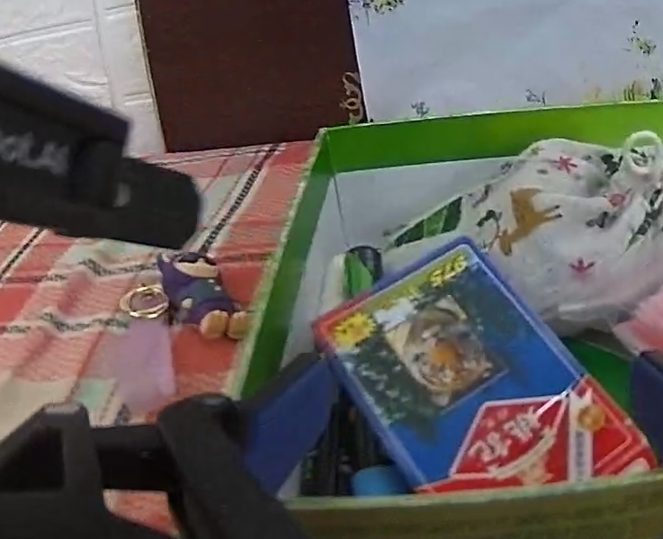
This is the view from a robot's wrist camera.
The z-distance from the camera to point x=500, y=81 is 47 centimeters.
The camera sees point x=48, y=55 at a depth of 53 centimeters.
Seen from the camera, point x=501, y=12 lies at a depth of 44 centimeters.
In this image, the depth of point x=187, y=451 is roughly 9 centimeters.
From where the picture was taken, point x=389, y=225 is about 32 centimeters away.
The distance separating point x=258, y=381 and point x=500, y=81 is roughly 36 centimeters.
